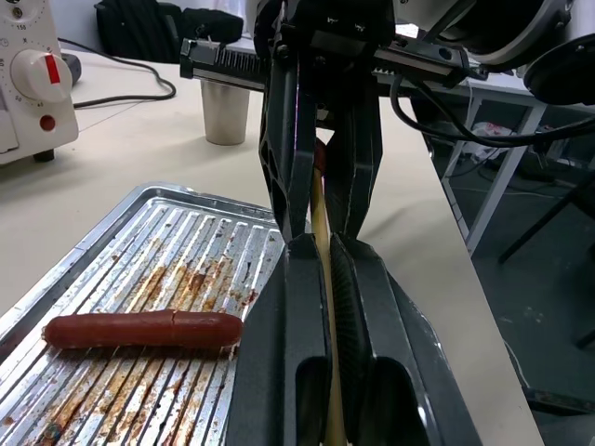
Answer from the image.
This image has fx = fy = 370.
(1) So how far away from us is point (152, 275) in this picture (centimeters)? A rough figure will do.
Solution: 22 centimetres
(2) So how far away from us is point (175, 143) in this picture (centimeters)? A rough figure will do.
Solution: 41 centimetres
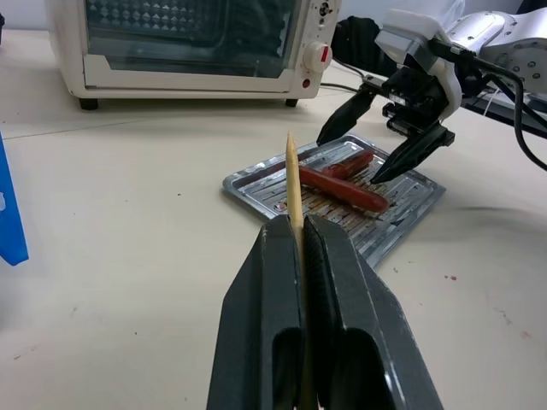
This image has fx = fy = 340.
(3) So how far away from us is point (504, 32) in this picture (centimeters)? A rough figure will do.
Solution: 32 centimetres
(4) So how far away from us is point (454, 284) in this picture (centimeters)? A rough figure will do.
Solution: 24 centimetres
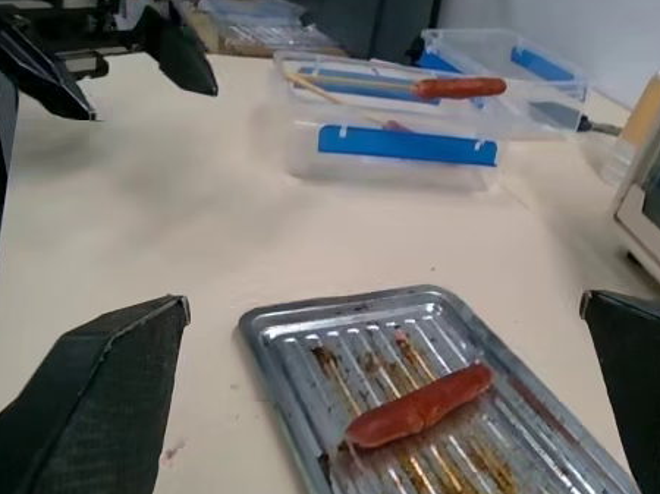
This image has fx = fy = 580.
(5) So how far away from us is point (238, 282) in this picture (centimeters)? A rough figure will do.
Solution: 35 centimetres
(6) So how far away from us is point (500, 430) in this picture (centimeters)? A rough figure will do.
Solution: 26 centimetres
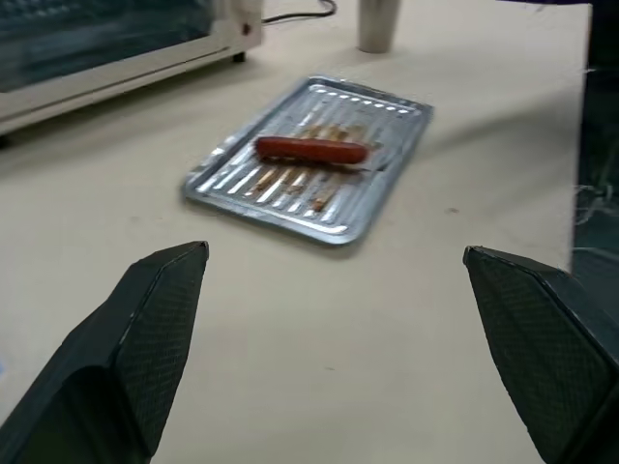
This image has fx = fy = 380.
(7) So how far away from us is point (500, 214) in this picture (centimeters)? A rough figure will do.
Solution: 26 centimetres
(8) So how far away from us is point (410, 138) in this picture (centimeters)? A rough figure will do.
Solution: 34 centimetres
